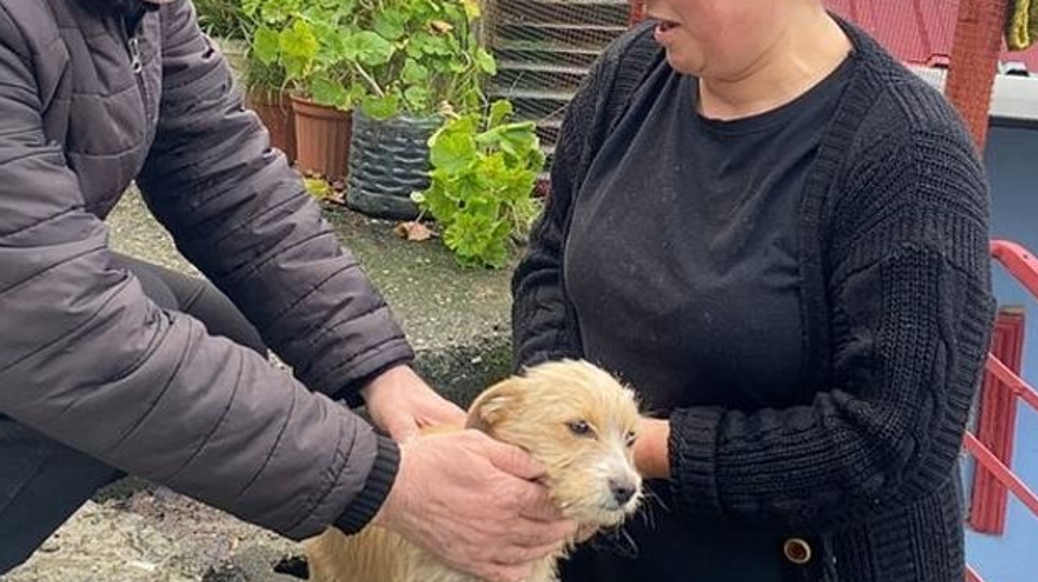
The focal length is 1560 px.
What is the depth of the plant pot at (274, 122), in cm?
726.8
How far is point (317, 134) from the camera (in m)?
7.082
